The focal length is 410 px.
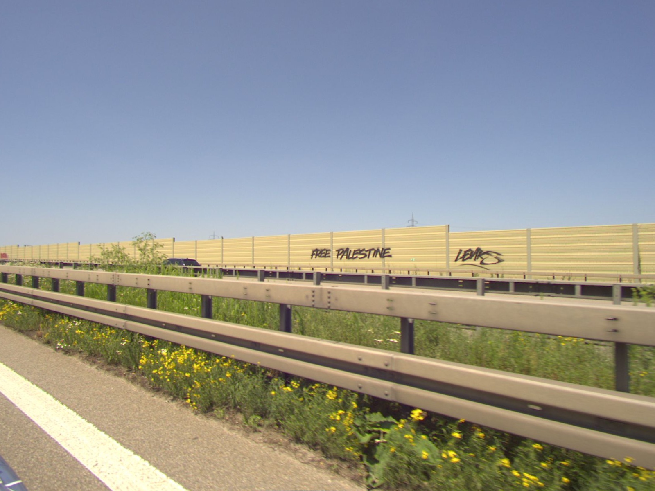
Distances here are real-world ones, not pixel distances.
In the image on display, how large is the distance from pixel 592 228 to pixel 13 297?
26101 millimetres

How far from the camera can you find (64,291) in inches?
345

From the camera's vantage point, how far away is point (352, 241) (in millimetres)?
33222

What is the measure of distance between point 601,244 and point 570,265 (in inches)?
71.7

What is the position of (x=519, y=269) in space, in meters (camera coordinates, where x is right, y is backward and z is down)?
(10.03, -22.08, 1.24)

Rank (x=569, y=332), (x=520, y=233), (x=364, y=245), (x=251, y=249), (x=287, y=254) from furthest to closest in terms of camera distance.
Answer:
(x=251, y=249) > (x=287, y=254) > (x=364, y=245) > (x=520, y=233) > (x=569, y=332)

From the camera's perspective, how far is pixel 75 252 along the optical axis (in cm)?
6889

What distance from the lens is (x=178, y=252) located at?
49035 mm

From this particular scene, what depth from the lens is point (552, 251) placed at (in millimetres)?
24453

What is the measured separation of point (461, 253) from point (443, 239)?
5.22 feet

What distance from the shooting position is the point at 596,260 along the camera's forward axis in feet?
76.1

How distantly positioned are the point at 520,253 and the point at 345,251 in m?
13.0

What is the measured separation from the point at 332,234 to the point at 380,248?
4.82 m

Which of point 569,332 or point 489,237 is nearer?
point 569,332

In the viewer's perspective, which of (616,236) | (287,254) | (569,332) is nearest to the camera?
(569,332)

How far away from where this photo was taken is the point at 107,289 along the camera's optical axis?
8139mm

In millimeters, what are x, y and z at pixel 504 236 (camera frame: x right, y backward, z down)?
(10986, -26121, -563)

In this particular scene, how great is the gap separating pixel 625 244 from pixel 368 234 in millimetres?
15852

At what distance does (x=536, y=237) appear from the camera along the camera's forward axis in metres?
25.0

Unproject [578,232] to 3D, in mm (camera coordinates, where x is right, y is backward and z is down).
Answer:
(13991, -23719, -727)

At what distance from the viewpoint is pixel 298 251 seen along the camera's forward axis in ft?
121

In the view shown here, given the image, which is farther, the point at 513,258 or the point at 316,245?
the point at 316,245

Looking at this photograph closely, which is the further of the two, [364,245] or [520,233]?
[364,245]
